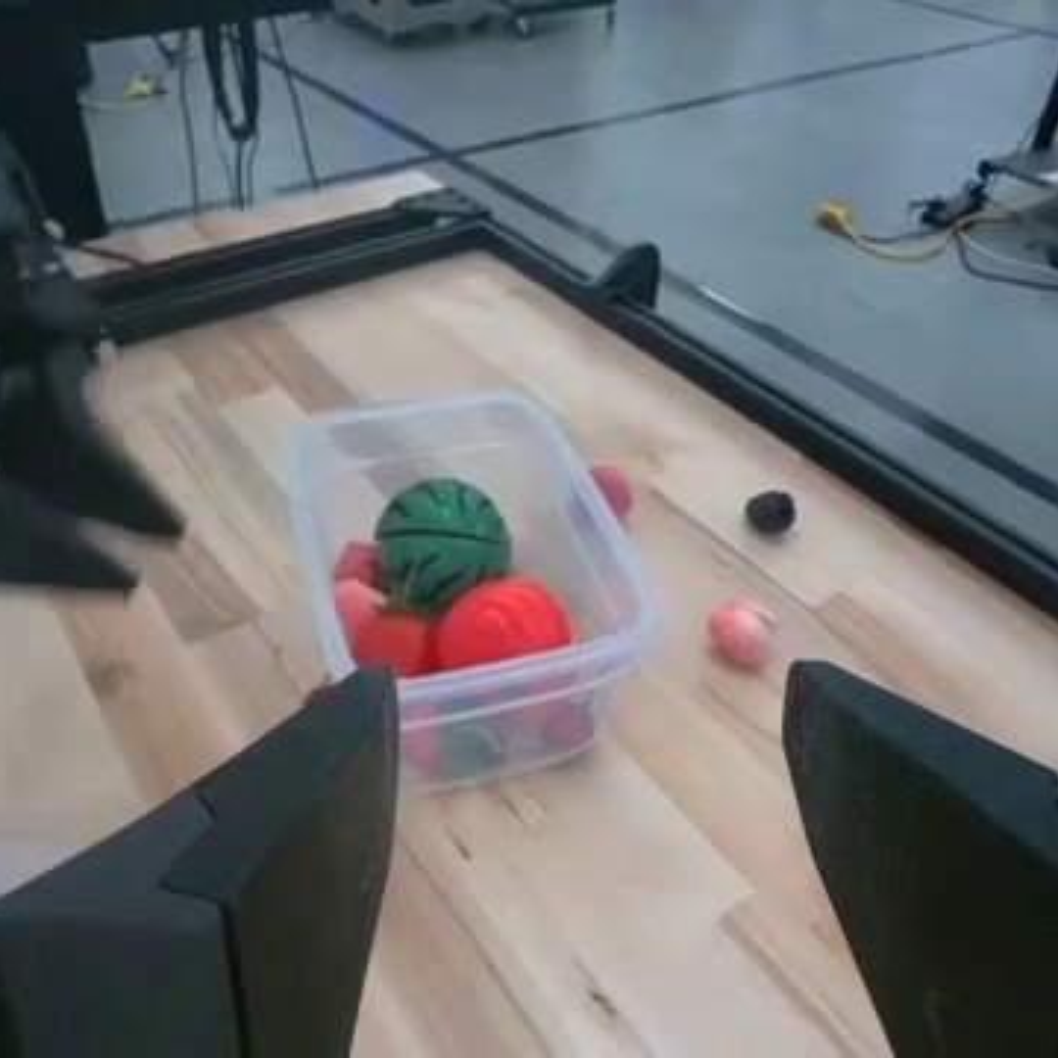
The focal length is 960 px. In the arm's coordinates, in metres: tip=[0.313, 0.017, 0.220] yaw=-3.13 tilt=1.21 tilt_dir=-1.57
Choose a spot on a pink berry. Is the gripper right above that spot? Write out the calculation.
Pink berry: pixel (739, 630)
Spot straight below the gripper: below the image
Error right in the image ≈ 0.105 m
Error up in the image ≈ 0.225 m
Image right, in the arm's axes = (cos(yaw), sin(yaw)) = (cos(-3.13), sin(-3.13)) = (-1.000, -0.012)
Image up, in the arm's axes = (-sin(yaw), cos(yaw)) = (0.012, -1.000)
Move = error right × image right + error up × image up = 0.105 × (-1.000, -0.012) + 0.225 × (0.012, -1.000) = (-0.102, -0.226) m
New position = tip + move = (0.313, 0.017) + (-0.102, -0.226) = (0.211, -0.209) m
Distance to move = √((-0.102)² + (-0.226)²) = 0.248 m
Lined up (within 0.02 m)? 0.248 ≥ 0.02, so no
